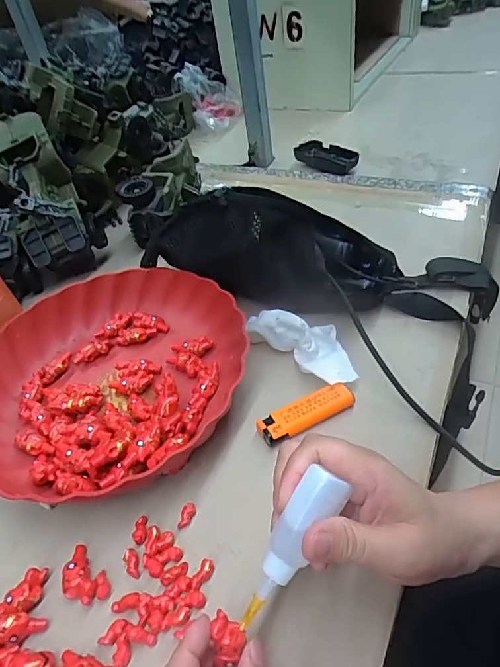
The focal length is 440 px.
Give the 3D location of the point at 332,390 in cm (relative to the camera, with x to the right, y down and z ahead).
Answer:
(6.7, 4.7, 36.1)

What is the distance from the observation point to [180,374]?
0.408 m

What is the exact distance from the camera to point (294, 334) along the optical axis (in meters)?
0.402

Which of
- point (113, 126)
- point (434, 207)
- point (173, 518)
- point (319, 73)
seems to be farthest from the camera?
point (319, 73)

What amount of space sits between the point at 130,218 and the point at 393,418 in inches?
15.72

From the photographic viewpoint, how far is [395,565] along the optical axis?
21.8 centimetres

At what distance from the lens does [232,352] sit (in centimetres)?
40.5

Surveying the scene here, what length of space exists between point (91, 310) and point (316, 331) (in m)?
0.241

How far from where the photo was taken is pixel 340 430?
354mm

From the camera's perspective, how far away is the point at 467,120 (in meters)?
0.976

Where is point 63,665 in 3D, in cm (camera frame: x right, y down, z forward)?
(-10.7, 19.1, 25.4)

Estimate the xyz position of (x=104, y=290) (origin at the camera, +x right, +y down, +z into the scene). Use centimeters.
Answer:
(-15.5, -4.6, 47.0)

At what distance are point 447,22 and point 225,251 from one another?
1516mm

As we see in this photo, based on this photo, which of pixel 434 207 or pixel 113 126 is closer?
pixel 434 207

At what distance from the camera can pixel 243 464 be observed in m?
0.337

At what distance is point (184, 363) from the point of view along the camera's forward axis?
0.403 metres

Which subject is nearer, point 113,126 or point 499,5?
point 113,126

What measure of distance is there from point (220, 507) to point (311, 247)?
23.2 cm

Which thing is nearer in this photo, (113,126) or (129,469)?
(129,469)

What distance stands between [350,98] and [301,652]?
3.429 ft

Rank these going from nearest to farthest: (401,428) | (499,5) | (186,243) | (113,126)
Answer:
(401,428)
(186,243)
(113,126)
(499,5)

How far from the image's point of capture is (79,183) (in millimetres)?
584

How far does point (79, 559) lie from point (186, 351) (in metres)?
0.188
